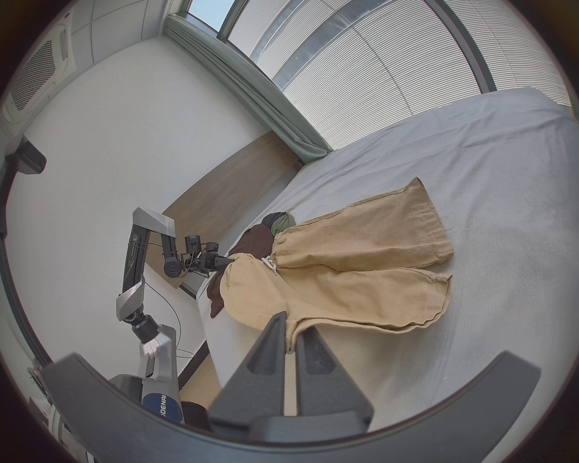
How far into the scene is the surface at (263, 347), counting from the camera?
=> Its depth is about 5.8 cm.
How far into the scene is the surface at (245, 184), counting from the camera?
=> Its depth is about 115.3 cm.
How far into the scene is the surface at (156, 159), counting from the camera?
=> Its depth is about 82.7 cm.
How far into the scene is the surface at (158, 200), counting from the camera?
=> Its depth is about 83.7 cm.
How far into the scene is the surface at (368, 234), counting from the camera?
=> Its depth is about 30.1 cm.
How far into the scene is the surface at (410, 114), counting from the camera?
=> Its depth is about 72.5 cm.
